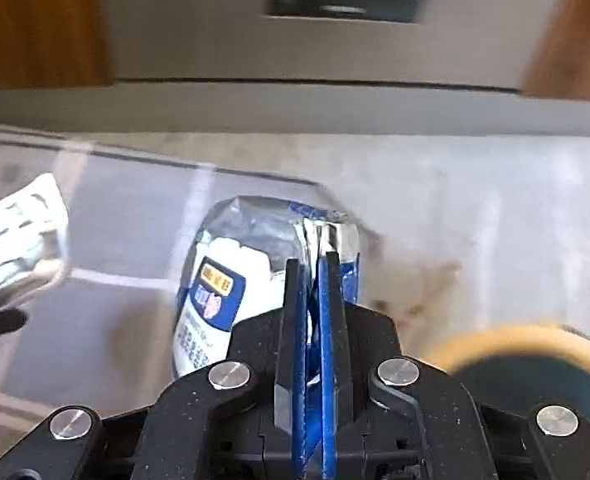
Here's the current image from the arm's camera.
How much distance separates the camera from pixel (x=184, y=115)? 70.4 cm
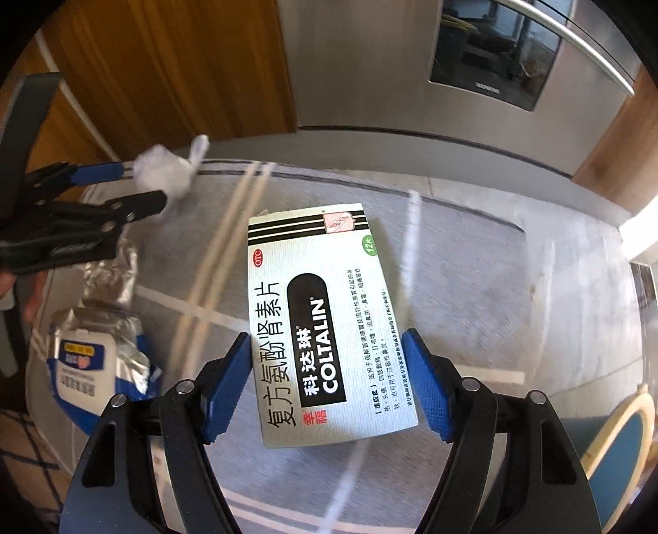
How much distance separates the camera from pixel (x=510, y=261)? 14.4 cm
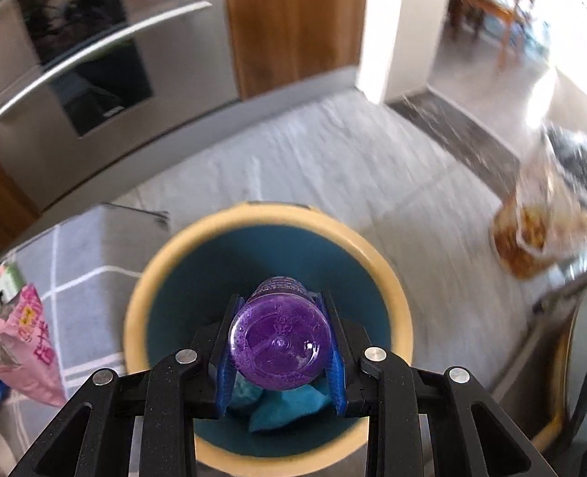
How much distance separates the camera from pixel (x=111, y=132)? 49.2 cm
